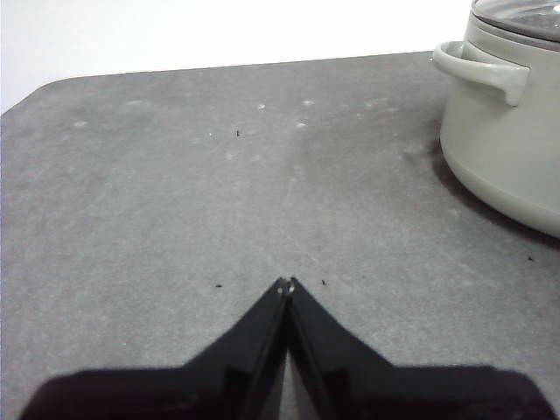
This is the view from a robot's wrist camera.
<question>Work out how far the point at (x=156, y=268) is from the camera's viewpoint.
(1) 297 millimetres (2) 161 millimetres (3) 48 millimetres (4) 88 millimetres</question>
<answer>1</answer>
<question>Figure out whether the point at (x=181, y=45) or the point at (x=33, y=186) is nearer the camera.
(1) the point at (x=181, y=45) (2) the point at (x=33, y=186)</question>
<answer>2</answer>
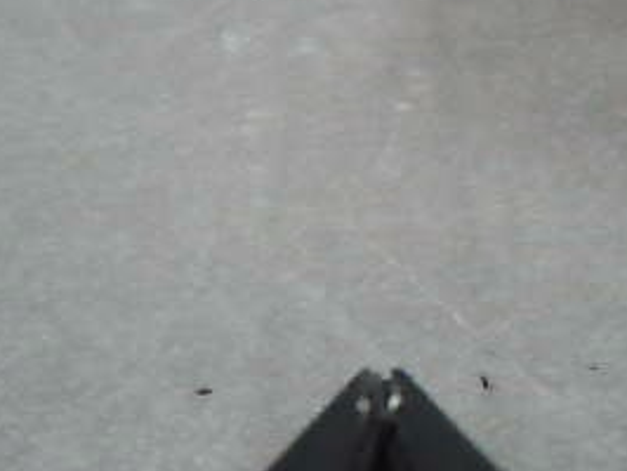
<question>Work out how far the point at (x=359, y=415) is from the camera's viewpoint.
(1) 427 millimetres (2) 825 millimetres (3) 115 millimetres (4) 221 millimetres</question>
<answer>3</answer>
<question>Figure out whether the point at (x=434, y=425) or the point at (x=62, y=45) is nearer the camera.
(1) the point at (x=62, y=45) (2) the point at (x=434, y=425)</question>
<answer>2</answer>
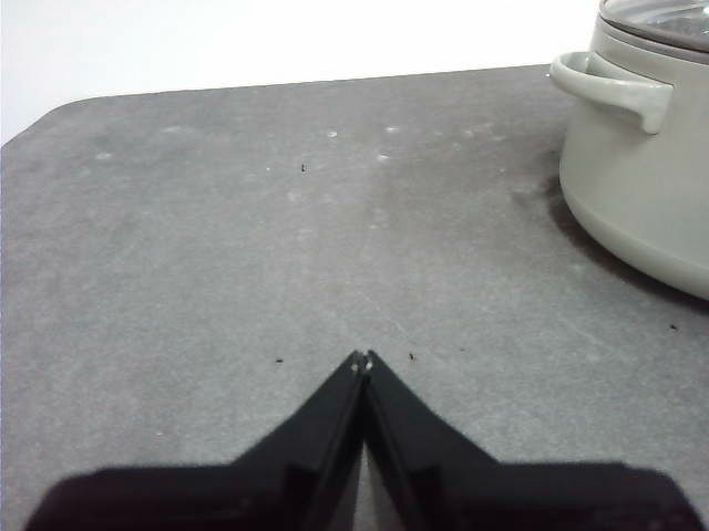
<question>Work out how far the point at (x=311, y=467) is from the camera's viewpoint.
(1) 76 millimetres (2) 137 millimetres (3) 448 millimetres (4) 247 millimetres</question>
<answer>1</answer>
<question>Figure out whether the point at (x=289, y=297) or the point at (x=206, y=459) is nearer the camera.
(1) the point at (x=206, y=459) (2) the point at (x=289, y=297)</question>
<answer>1</answer>
